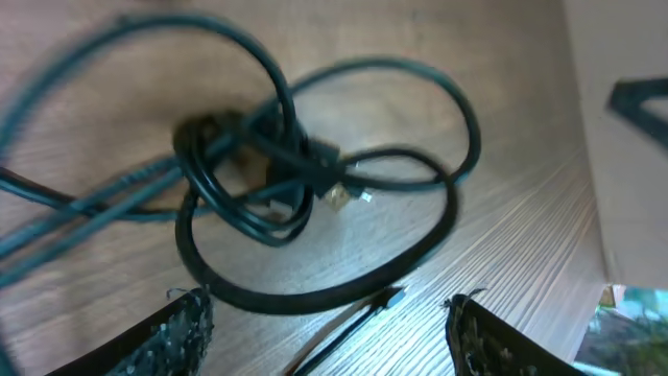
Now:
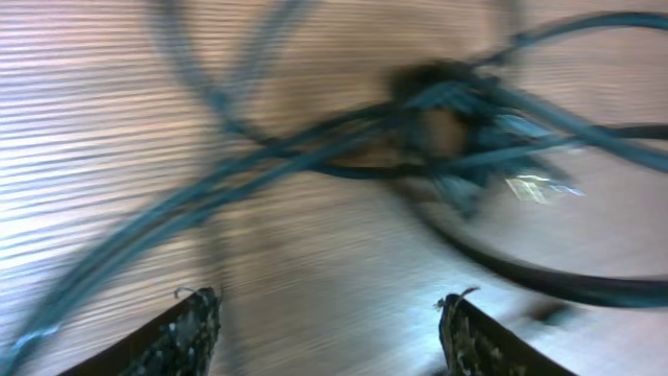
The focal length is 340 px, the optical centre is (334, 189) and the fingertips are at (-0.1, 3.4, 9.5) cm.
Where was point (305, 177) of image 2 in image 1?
[117, 225]
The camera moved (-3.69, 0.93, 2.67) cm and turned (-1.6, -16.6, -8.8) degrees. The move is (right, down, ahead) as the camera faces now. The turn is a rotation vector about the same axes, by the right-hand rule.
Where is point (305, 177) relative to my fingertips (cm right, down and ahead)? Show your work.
Same point in image 1: (117, 225)
Lens distortion: small
Corrected for the turn = (117, 225) rotated by (1.6, 16.6, 8.8) degrees = (235, 189)
Shift in x = 235 - 305 = -70 px
Pixels from centre = 235 - 334 = -99 px
Depth = (focal length * move right - pixels from centre * move ahead) / shift = (340 * (-3.69) - (-99) * 2.67) / (-70) = (-1254.6 - (-264.33)) / (-70) = -990.27 / (-70) = 14.1 cm
Right of the camera = (x - centre x) * depth / focal length = (305 - 334) * 14.1 / 340 = -1.2 cm
Down from the camera = (y - centre y) * depth / focal length = (177 - 189) * 14.1 / 340 = -0.5 cm
From the fingertips = (right, down, depth) - fingertips = (-1.2, -0.5, 14.1) - (-0.1, 3.4, 9.5) = (-1.1, -3.9, 4.6) cm
Would closing now pinch that exact spot? no
